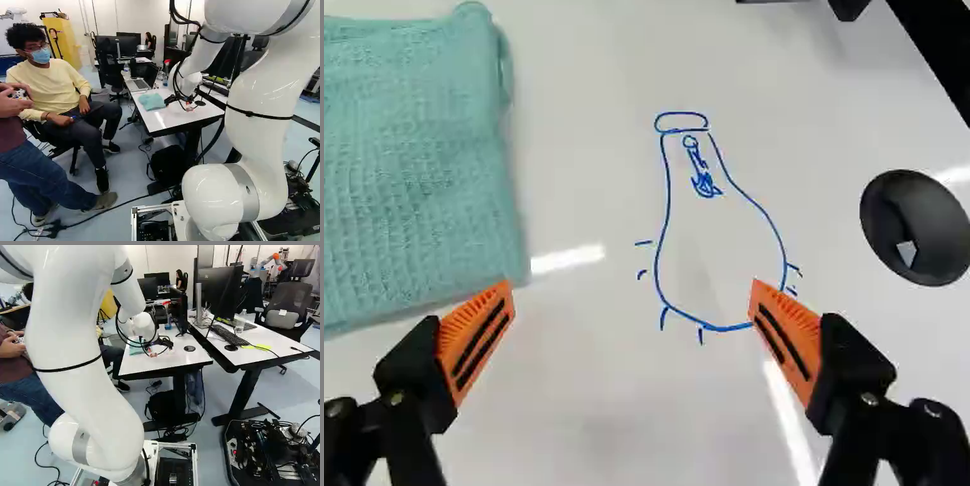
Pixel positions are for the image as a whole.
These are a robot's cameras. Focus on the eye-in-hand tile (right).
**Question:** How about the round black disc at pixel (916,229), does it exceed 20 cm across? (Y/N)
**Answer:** N

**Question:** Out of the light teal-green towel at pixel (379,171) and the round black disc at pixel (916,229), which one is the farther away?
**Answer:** the round black disc

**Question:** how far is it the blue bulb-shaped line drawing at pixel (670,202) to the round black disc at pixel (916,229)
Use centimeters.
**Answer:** 18.5 cm

